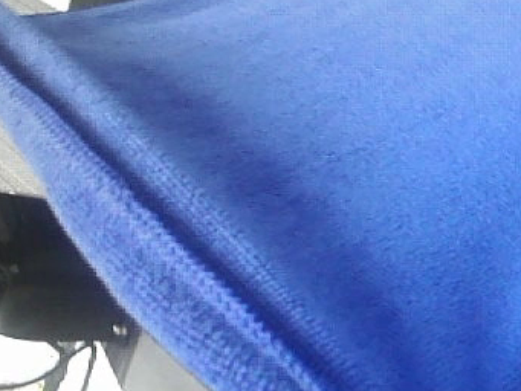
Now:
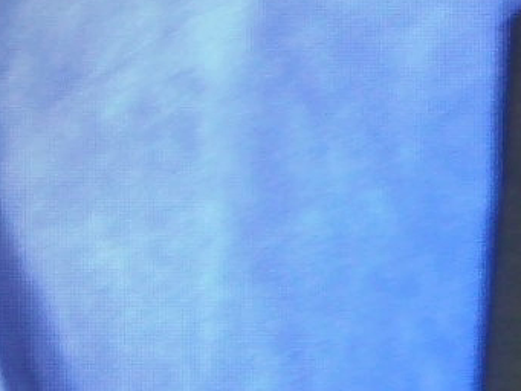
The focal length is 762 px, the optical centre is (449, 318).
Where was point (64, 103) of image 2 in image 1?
out of view
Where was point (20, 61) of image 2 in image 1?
out of view
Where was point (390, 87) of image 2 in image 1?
out of view
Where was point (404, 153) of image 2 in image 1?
out of view
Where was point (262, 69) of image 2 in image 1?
out of view
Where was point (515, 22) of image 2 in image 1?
out of view
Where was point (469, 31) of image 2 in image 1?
out of view
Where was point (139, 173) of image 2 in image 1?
out of view
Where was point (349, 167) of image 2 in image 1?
out of view
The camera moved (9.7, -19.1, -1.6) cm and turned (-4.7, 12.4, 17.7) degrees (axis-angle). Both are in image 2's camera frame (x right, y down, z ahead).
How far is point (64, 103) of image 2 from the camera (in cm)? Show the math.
In image 1: out of view, so can't triangulate
Depth ~ 36.2 cm
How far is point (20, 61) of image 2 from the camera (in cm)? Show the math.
In image 1: out of view, so can't triangulate
Depth ~ 36.5 cm
